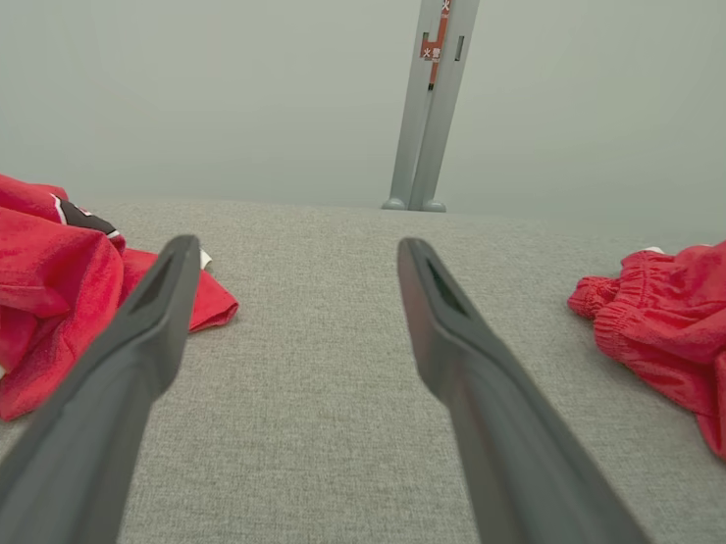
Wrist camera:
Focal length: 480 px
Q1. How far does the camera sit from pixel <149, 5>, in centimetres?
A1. About 59 centimetres.

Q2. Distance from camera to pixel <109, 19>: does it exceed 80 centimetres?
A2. No.

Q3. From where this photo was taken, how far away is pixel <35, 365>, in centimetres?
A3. About 22 centimetres.

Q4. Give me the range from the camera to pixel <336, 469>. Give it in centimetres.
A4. About 23 centimetres.

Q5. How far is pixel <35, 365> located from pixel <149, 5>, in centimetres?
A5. About 57 centimetres.

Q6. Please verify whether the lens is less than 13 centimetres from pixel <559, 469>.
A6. Yes.

